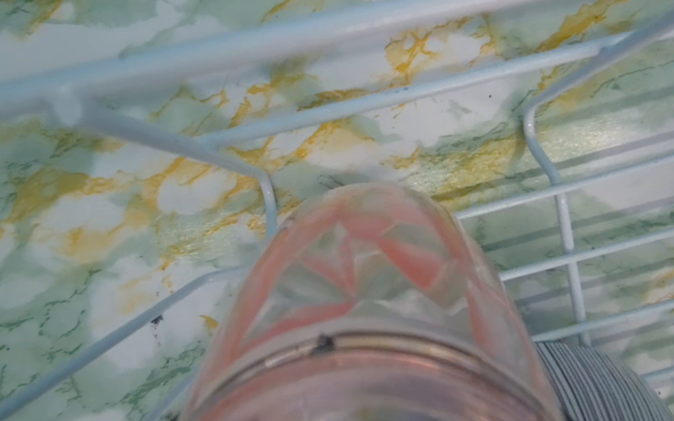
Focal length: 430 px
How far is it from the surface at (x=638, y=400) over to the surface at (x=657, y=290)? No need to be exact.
Approximately 68 millimeters
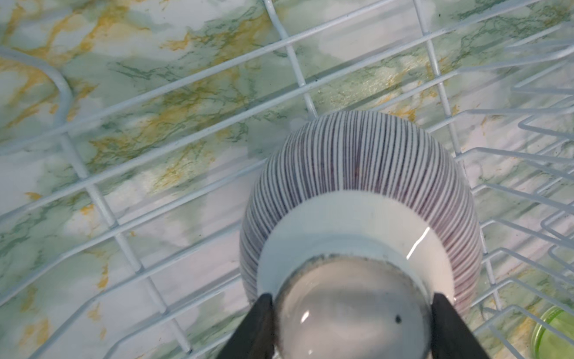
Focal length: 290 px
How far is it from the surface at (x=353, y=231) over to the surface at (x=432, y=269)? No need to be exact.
Approximately 29 millimeters
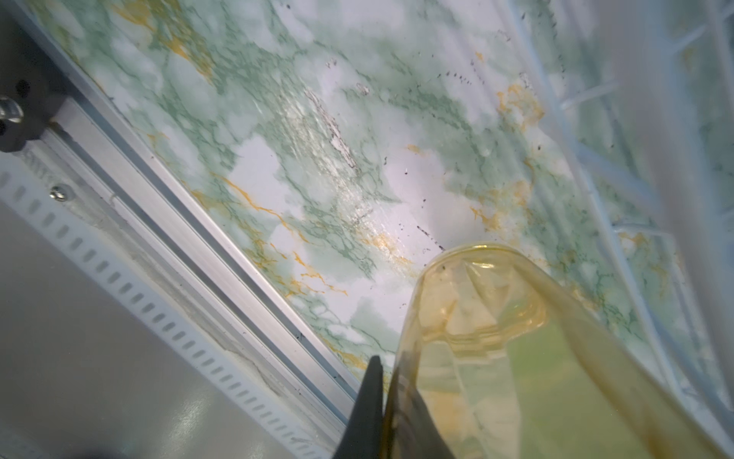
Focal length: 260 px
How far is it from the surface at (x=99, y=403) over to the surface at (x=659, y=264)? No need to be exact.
Approximately 514 millimeters
